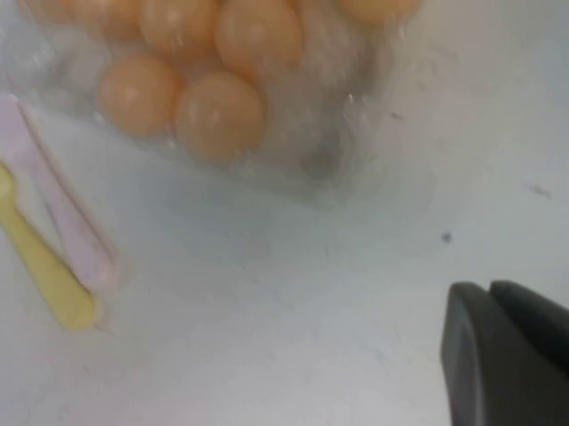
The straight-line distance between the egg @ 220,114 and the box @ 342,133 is 0.072 meters.
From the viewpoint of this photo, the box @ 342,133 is 0.289 meters away.
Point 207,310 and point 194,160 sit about 0.086 meters from each other.
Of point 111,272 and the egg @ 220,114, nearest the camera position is the egg @ 220,114.
